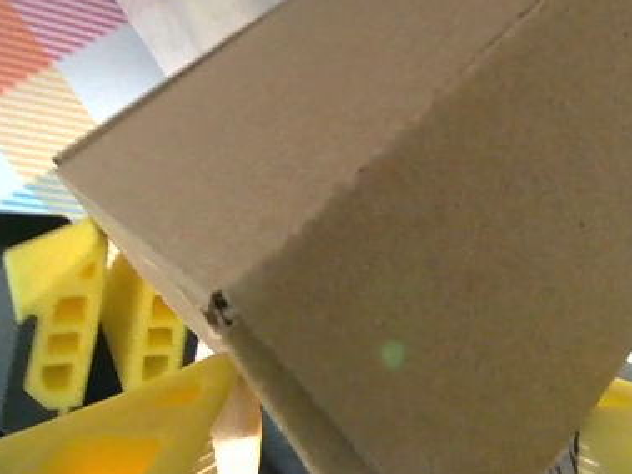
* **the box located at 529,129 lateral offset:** right 0.6 in
